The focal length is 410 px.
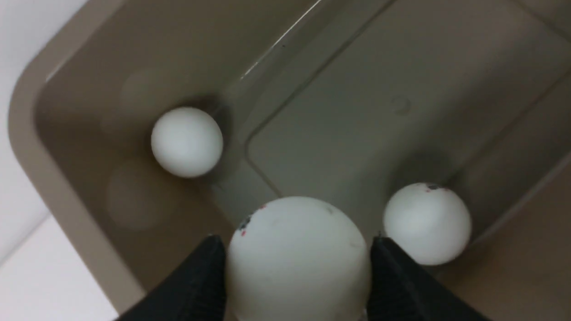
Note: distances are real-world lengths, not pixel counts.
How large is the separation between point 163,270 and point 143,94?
0.11 metres

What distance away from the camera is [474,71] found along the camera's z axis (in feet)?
0.76

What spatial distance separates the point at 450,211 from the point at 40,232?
25.6 cm

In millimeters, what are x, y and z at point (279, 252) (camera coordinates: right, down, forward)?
(-2, 23, 102)

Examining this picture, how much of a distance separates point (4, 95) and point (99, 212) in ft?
0.27

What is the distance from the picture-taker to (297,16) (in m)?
0.26

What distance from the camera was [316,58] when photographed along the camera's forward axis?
254 mm

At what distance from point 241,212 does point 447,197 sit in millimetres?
118

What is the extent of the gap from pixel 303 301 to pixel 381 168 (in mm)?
146

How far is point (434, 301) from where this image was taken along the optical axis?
82 mm

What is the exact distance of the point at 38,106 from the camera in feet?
0.60

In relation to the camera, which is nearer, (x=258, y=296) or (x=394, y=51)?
(x=258, y=296)

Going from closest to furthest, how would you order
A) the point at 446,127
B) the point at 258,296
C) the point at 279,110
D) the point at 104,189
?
the point at 258,296
the point at 104,189
the point at 446,127
the point at 279,110

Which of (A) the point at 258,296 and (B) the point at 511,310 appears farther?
(B) the point at 511,310

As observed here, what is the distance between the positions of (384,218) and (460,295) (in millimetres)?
49

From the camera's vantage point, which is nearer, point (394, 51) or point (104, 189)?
point (104, 189)

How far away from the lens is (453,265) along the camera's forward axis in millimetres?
212

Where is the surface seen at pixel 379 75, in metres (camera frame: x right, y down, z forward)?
(0.055, -0.050, 0.243)

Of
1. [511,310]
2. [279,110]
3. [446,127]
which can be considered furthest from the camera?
[279,110]

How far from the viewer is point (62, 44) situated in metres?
0.18

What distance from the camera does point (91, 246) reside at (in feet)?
0.54

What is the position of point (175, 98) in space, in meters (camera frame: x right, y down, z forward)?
(-0.065, -0.037, 0.246)

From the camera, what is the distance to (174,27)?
21.2cm
